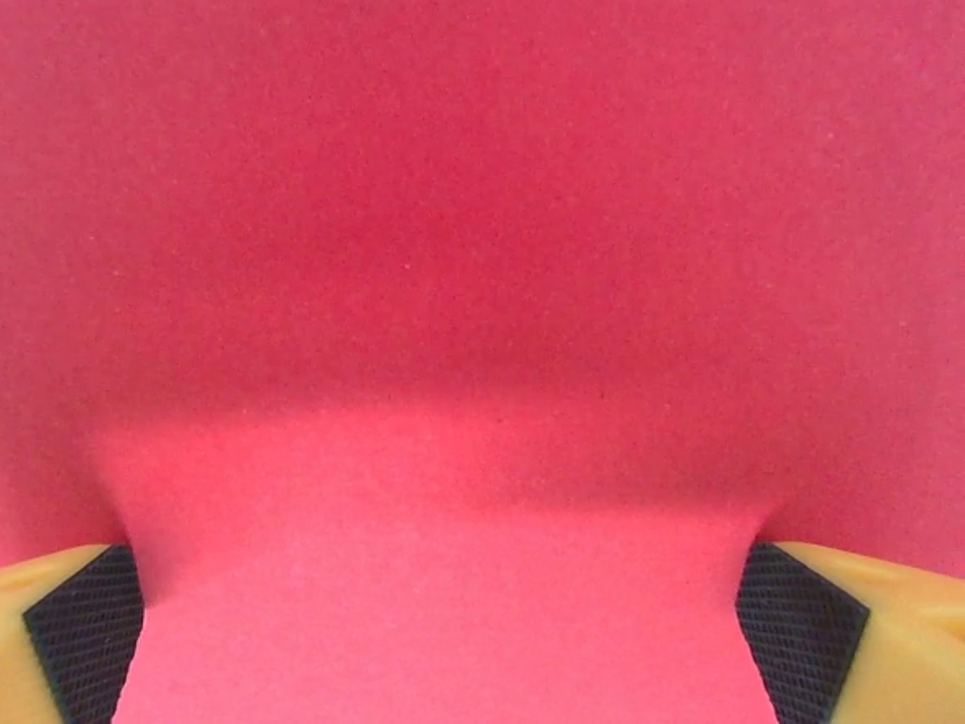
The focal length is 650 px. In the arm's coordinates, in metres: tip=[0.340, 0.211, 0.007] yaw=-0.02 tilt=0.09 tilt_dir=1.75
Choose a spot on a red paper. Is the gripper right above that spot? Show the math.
Red paper: at (439, 264)
Spot straight below the gripper: (441, 575)
Error right in the picture ~ 0.000 m
Error up in the picture ~ 0.047 m
Picture right, in the arm's axes = (cos(yaw), sin(yaw)) = (cos(-0.02), sin(-0.02)) = (1.000, -0.020)
Picture up, in the arm's axes = (-sin(yaw), cos(yaw)) = (0.020, 1.000)
Move = error right * picture right + error up * picture up = 0.000 * (1.000, -0.020) + 0.047 * (0.020, 1.000) = (0.001, 0.047) m
Target = tip + move = (0.340, 0.211) + (0.001, 0.047) = (0.341, 0.258) m
Length of the move = sqrt(0.001**2 + 0.047**2) = 0.047 m
Lined up (within 0.02 m)? 0.047 >= 0.02, so no
